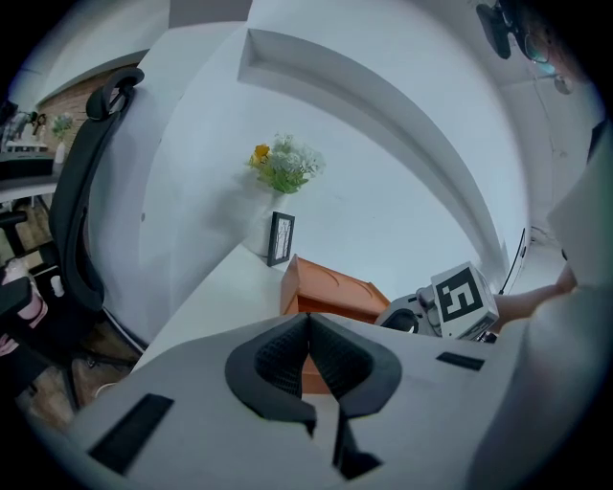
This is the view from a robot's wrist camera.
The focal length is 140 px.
Looking through the camera, the spot at pixel <398, 164> is about 0.51m away.
Of the spot at pixel <431, 193> and the spot at pixel <282, 115>, the one nearer the lens is the spot at pixel <282, 115>.
The camera sees the spot at pixel <339, 113> at a depth of 0.44m.
In this image, the depth of the spot at pixel <344, 192> is roughly 0.53m.
Relative to the spot at pixel <318, 347>, the spot at pixel <220, 124> is further back by 0.31m.
A straight line from the spot at pixel <318, 347> to the spot at pixel <220, 124> would be 0.69m long.
